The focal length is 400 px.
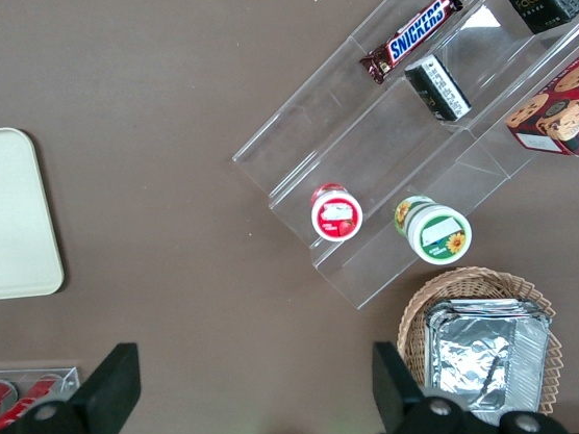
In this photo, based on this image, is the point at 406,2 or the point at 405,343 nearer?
the point at 406,2

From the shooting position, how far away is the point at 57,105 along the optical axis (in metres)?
0.578

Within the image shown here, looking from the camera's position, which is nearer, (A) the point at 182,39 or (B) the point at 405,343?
(A) the point at 182,39

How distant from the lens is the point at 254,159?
0.592 m

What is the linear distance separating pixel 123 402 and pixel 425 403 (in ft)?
0.296

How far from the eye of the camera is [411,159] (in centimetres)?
58.8

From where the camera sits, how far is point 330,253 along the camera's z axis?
464mm

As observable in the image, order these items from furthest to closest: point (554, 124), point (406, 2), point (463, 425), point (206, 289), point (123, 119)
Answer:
point (206, 289)
point (123, 119)
point (406, 2)
point (554, 124)
point (463, 425)

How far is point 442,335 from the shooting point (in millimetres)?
571

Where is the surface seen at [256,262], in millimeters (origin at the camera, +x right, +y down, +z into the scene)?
(-52, 71, 631)

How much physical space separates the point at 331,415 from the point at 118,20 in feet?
2.320

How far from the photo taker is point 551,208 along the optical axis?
0.604m

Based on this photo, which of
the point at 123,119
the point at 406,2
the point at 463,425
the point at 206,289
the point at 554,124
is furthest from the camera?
the point at 206,289

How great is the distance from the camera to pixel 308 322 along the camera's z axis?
653 mm

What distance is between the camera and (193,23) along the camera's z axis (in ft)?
1.803

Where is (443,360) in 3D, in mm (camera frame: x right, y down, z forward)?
(223, 209, 589)

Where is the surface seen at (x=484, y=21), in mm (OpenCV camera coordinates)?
(263, -264, 534)

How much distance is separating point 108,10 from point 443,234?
20.83 inches

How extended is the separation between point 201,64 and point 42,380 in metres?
0.579

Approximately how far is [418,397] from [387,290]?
55.3 centimetres

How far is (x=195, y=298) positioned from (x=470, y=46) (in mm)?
549

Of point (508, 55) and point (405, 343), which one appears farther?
point (405, 343)

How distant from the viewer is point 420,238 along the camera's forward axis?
0.375 meters
